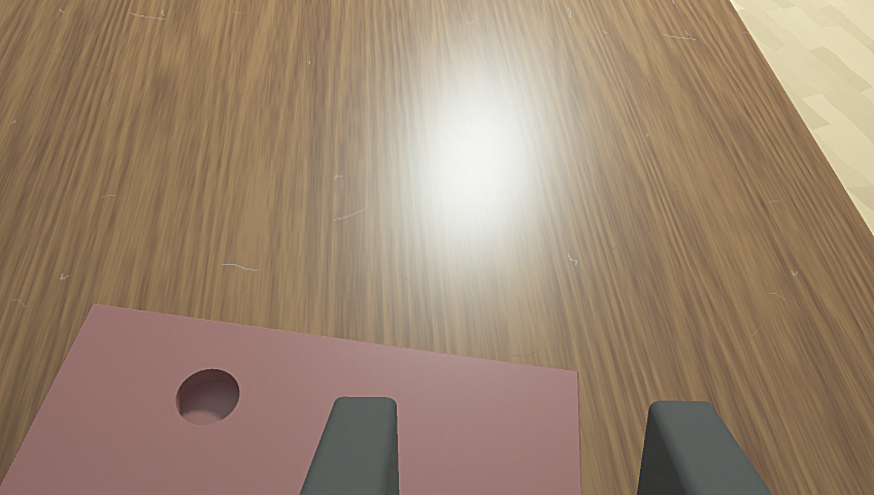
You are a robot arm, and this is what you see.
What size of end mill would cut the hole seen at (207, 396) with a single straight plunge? 16 mm
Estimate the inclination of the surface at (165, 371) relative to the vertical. 90 degrees
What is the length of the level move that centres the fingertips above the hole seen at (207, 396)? 76 mm
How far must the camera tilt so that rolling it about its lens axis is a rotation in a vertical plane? 50 degrees
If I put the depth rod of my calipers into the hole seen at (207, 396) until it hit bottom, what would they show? 7 mm
